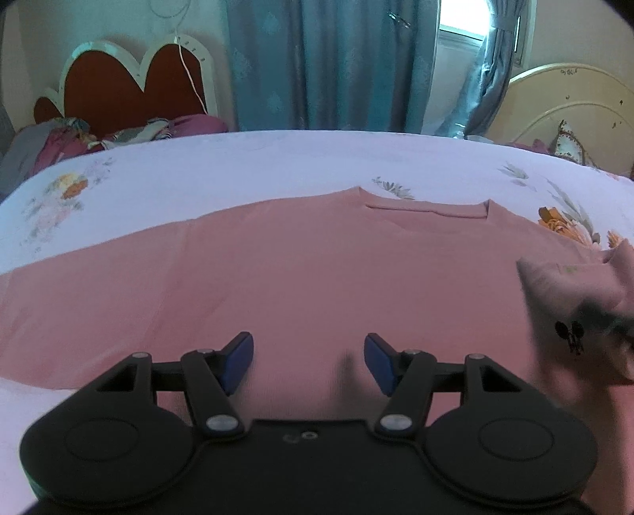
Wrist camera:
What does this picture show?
A pink shirt is spread out on a white floral sheet in a bedroom, with a black two-jawed gripper in front of it.
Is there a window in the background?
Yes, partly in view
Can you tell how far the red scalloped headboard near column 131, row 82 is from the camera? Tell me briefly.
Maybe 104.9 centimetres.
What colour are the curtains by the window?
Greyish blue
The white floral bedsheet near column 222, row 166 from the red scalloped headboard near column 131, row 82, distance? Tell me briefly.
127.7 centimetres or so.
